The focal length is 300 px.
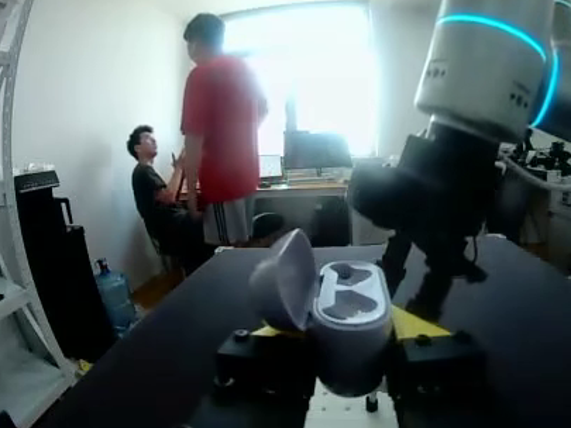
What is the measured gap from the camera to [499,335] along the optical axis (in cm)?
25.2

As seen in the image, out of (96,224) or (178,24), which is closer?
(96,224)

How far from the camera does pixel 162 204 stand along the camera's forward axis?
189.3 cm

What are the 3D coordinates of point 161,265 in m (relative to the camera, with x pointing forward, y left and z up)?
(2.567, 1.169, -0.477)

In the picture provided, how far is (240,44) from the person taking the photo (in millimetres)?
2752

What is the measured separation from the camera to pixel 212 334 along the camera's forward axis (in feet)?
1.16

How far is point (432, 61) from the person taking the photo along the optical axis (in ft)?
0.60

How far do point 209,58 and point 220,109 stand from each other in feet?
0.95

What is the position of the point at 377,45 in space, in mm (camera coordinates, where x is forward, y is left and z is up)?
(2434, -819, 1634)

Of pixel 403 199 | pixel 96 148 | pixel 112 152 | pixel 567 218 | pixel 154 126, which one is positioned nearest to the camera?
pixel 403 199

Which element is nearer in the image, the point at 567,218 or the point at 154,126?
the point at 567,218

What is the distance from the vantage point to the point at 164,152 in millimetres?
2660

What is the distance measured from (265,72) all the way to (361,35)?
3.346ft

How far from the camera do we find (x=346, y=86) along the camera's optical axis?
8.494 ft

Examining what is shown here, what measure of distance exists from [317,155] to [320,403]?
2301 mm

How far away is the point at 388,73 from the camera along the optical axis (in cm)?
247.0

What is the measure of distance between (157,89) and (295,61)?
4.522ft
